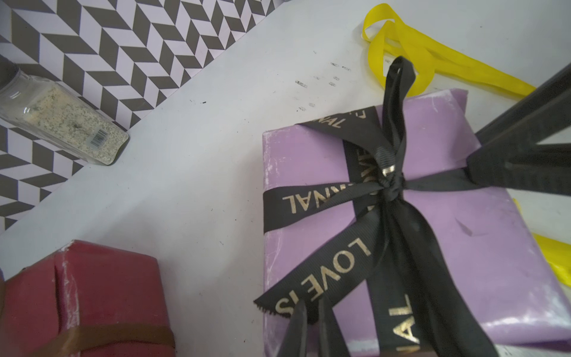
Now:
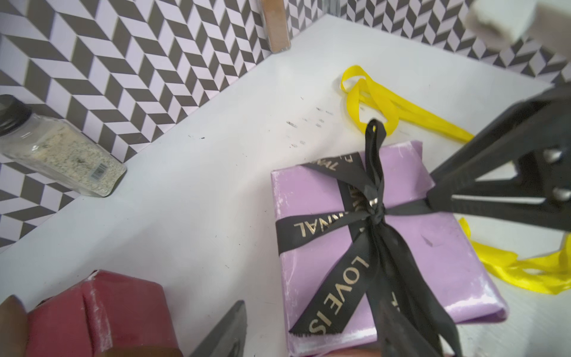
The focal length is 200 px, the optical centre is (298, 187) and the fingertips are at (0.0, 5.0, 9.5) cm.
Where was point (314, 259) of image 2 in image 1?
[303, 242]
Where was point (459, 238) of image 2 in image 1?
[515, 227]
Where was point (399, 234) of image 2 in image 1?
[422, 217]
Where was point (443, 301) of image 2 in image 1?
[480, 314]
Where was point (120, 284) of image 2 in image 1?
[99, 256]
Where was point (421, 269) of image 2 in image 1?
[451, 267]
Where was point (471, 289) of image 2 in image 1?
[529, 301]
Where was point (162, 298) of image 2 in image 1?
[155, 273]
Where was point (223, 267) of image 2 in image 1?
[217, 243]
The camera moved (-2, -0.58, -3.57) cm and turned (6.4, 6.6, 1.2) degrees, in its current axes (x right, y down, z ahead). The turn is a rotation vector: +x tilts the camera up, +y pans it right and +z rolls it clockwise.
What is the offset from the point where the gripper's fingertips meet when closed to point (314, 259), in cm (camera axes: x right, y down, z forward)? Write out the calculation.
In image 1: (303, 242)
Lens distortion: small
Corrected for the turn = (303, 242) rotated by (-6.4, -6.6, -1.2) degrees = (281, 267)
Disparity in x = 281 - 314 = -33 px
Pixels from centre = 281 - 298 = -17 px
Depth = (focal length × move right - pixels from centre × move ahead) / disparity = (200 × (-2) - (-17) × (-3.57)) / (-33) = (-400 - 60.69) / (-33) = -460.69 / (-33) = 14.0 cm
Right of the camera ≈ 1.1 cm
Down from the camera ≈ 4.7 cm
From the fingertips = (right, down, depth) - fingertips = (1.1, 4.7, 14.0) - (0.0, 5.0, 9.5) = (1.1, -0.3, 4.5) cm
Between the fingers? no
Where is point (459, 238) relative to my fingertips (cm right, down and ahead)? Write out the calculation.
In image 1: (515, 227)
Lens distortion: small, but non-square pixels can throw off triangulation
Estimated depth ≈ 13.9 cm
Right of the camera ≈ 11.1 cm
Down from the camera ≈ 3.3 cm
From the fingertips = (right, down, depth) - fingertips = (11.1, 3.3, 13.9) - (0.0, 5.0, 9.5) = (11.1, -1.7, 4.4) cm
Between the fingers? no
